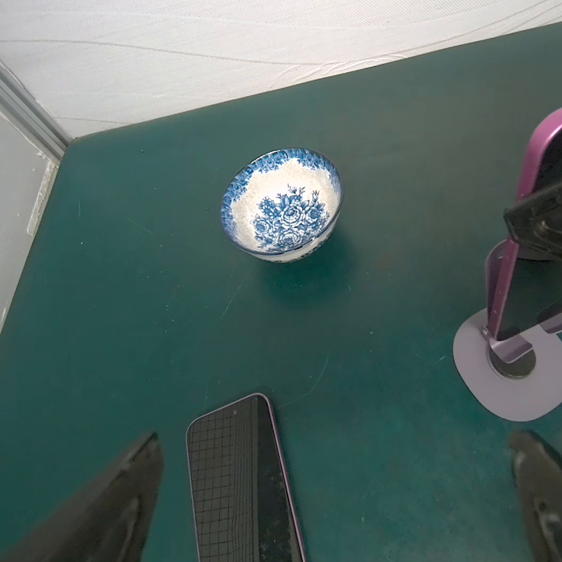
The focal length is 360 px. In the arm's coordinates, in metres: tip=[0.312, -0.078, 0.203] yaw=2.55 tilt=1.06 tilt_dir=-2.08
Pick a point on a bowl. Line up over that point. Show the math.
Bowl: pixel (286, 193)
Where the gripper would land: (374, 487)
Gap right in the picture ≈ -0.075 m
Gap up in the picture ≈ 0.253 m
Picture right, in the arm's axes = (cos(yaw), sin(yaw)) = (cos(2.55), sin(2.55)) = (-0.830, 0.558)
Picture up, in the arm's axes = (-sin(yaw), cos(yaw)) = (-0.558, -0.830)
Move = gap right × picture right + gap up × picture up = -0.075 × (-0.830, 0.558) + 0.253 × (-0.558, -0.830) = (-0.079, -0.252) m
Target = tip + move = (0.312, -0.078) + (-0.079, -0.252) = (0.233, -0.330) m
Length of the move = √((-0.079)² + (-0.252)²) = 0.264 m
Already lined up (within 0.02 m)? 0.264 ≥ 0.02, so no
